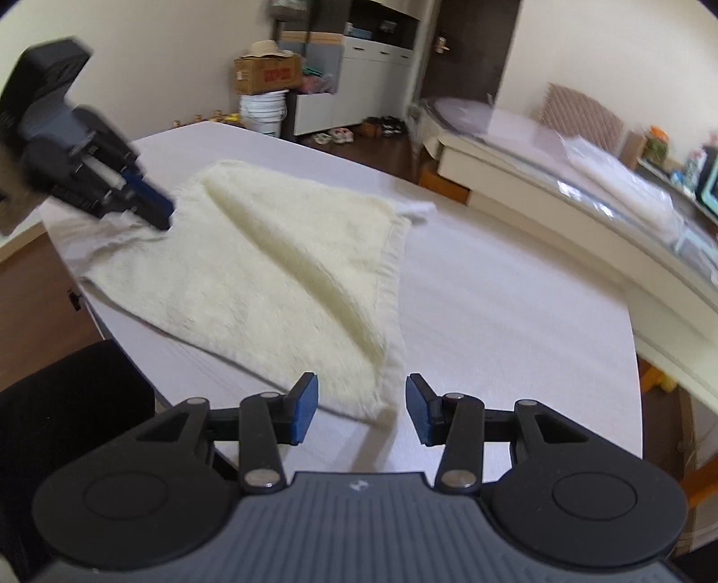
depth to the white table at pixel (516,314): 26cm.
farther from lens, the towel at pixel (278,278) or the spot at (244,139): The spot at (244,139).
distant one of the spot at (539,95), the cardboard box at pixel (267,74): The cardboard box at pixel (267,74).
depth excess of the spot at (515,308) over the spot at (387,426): 9cm.
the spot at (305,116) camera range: 205cm.
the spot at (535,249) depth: 35cm.
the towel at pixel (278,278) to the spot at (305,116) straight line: 225cm.
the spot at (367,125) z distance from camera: 257cm.
